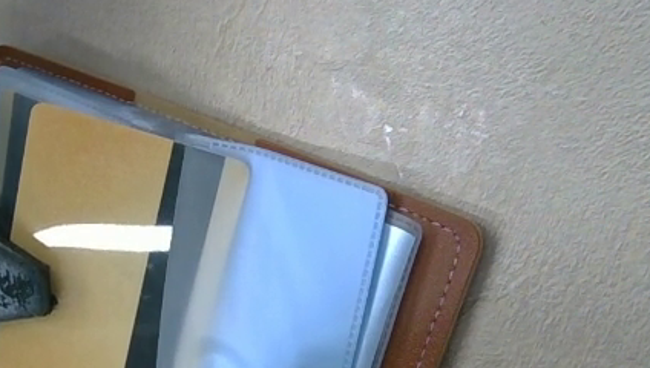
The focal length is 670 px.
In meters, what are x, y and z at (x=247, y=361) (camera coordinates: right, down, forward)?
(-0.018, 0.042, 0.154)

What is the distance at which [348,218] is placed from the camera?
0.142 meters

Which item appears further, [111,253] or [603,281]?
[111,253]

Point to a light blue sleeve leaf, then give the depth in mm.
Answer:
(284,282), 149 mm

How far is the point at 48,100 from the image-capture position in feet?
0.566

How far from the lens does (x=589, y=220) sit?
0.408ft

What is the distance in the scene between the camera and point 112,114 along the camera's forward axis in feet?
0.554

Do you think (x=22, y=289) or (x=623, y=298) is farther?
(x=22, y=289)

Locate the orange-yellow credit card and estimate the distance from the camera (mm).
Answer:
(85, 275), 166 mm

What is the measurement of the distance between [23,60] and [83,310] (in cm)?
8.3

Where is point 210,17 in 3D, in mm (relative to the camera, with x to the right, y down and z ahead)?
(-29, -41, 169)

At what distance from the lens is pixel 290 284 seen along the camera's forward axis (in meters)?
0.148

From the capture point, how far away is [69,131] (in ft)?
0.538

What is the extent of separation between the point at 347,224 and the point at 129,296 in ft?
0.202

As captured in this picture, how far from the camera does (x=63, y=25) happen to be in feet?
0.652

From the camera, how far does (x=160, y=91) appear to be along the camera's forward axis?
0.587 ft

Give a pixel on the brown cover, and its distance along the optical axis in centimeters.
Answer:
(430, 313), 13.7 centimeters

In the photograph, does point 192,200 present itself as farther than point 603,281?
Yes

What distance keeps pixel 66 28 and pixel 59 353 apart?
0.314 feet
